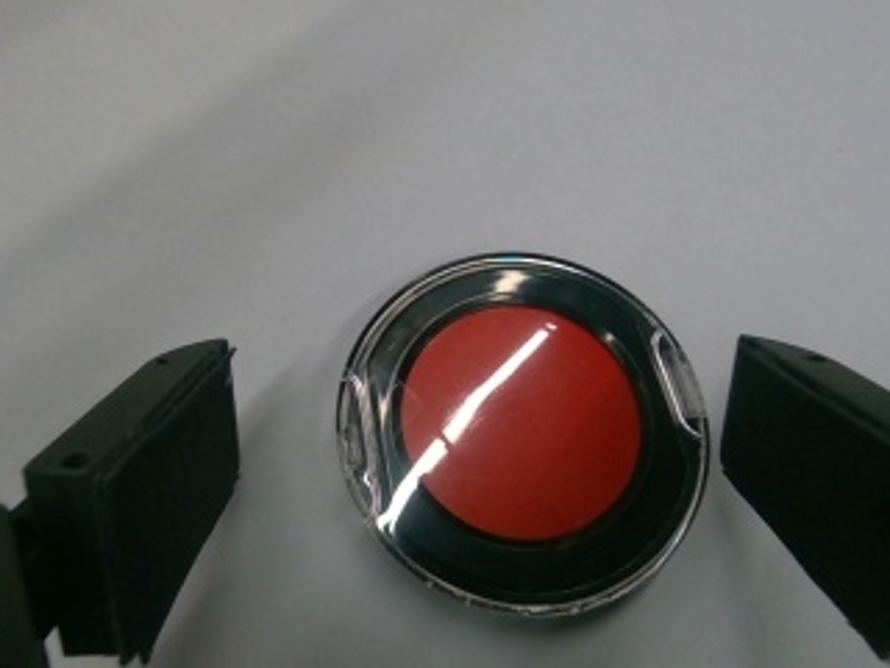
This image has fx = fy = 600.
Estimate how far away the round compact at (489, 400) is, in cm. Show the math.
Actual size ≈ 6.3 cm
Endpoints: (390, 301), (658, 569)
Size in the image = √((658 − 390)² + (569 − 301)²) = 379 px
Distance = focal length × actual size ÷ size in the image = 600 × 6.3 ÷ 379 = 10.0 cm
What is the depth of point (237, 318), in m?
0.117
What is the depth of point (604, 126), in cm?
13.9
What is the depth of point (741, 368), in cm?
8.7
